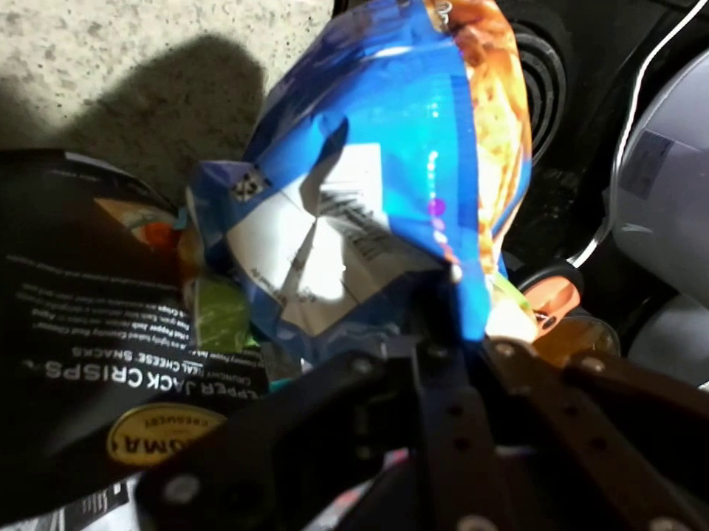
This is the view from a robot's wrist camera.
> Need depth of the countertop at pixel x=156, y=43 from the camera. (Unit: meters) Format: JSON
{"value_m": 0.37}
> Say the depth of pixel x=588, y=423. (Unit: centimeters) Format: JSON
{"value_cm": 10}
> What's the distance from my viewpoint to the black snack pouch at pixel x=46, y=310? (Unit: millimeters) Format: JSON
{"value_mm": 252}
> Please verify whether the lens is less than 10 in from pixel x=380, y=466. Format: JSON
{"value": true}
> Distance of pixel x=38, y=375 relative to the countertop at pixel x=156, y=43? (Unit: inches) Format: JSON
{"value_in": 10}
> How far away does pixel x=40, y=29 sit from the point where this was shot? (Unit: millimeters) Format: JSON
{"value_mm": 334}
